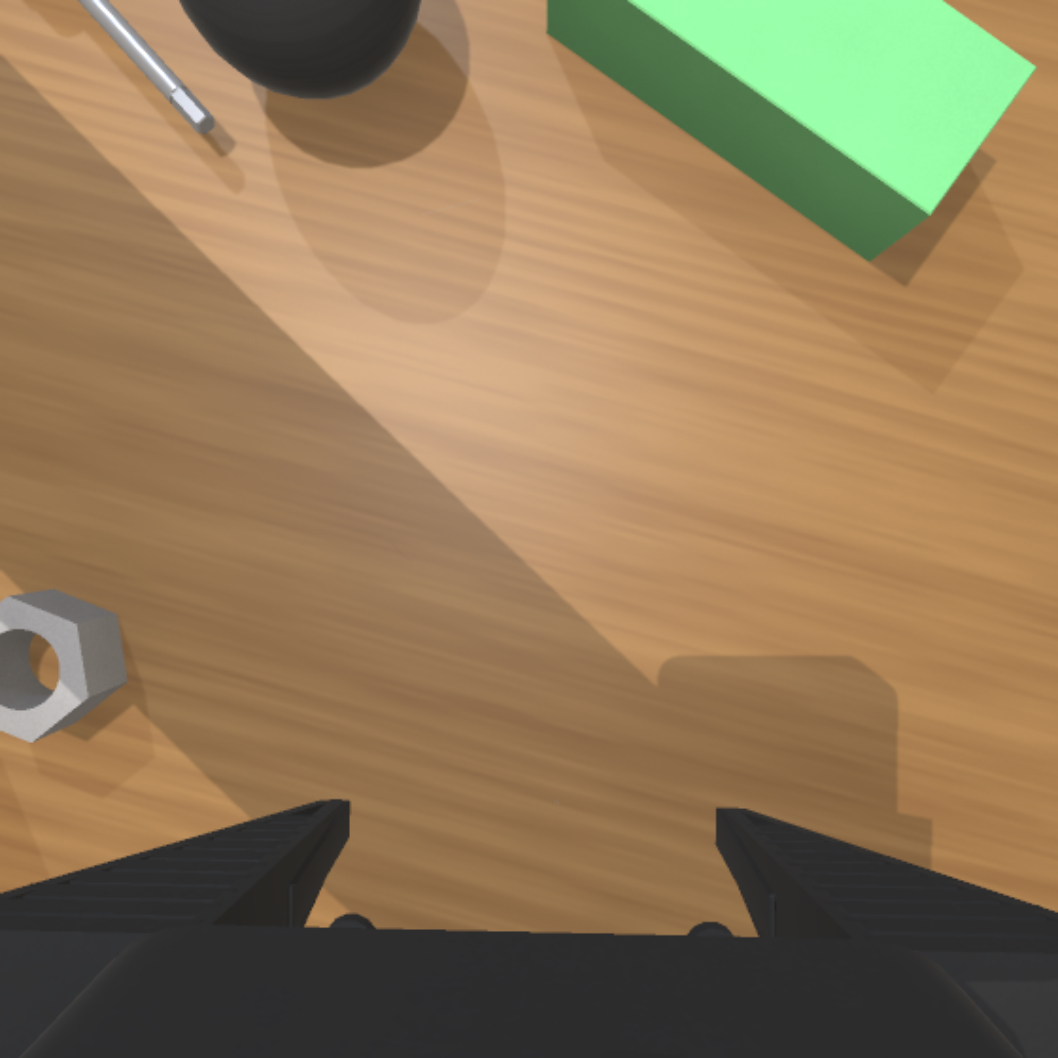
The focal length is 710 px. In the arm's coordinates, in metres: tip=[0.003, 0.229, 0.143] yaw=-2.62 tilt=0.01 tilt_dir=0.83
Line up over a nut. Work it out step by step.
Nut: at (80, 658)
Going straight down, the gripper lands at: (536, 716)
Offset right in the picture ≈ -0.113 m
Offset up in the picture ≈ 0.016 m
Picture right, in the arm's axes = (cos(yaw), sin(yaw)) = (cos(-2.62), sin(-2.62)) = (-0.867, -0.498)
Picture up, in the arm's axes = (-sin(yaw), cos(yaw)) = (0.498, -0.867)
Move = offset right × picture right + offset up × picture up = -0.113 × (-0.867, -0.498) + 0.016 × (0.498, -0.867) = (0.106, 0.042) m
Target = tip + move = (0.003, 0.229) + (0.106, 0.042) = (0.109, 0.271) m
Distance to move = √(0.106² + 0.042²) = 0.114 m
Lined up before the move (within 0.02 m)? 0.114 ≥ 0.02, so no
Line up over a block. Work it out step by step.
Block: at (813, 95)
Going straight down, the gripper lands at: (536, 716)
Offset right in the picture ≈ 0.058 m
Offset up in the picture ≈ 0.148 m
Picture right, in the arm's axes = (cos(yaw), sin(yaw)) = (cos(-2.62), sin(-2.62)) = (-0.867, -0.498)
Picture up, in the arm's axes = (-sin(yaw), cos(yaw)) = (0.498, -0.867)
Move = offset right × picture right + offset up × picture up = 0.058 × (-0.867, -0.498) + 0.148 × (0.498, -0.867) = (0.023, -0.157) m
Target = tip + move = (0.003, 0.229) + (0.023, -0.157) = (0.026, 0.072) m
Distance to move = √(0.023² + (-0.157)²) = 0.159 m
Lined up before the move (within 0.02 m)? 0.159 ≥ 0.02, so no
